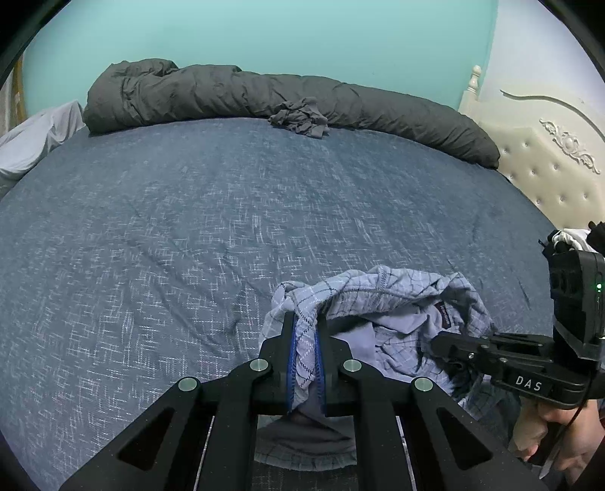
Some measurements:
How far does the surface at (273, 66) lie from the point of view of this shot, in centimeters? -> About 75.6 cm
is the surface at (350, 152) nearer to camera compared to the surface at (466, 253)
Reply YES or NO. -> NO
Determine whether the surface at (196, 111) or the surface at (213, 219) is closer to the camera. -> The surface at (213, 219)
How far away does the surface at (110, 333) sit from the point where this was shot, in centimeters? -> About 14.2 cm
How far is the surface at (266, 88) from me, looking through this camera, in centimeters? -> About 57.5 cm
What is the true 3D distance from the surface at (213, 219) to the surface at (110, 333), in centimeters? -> About 17.8 cm
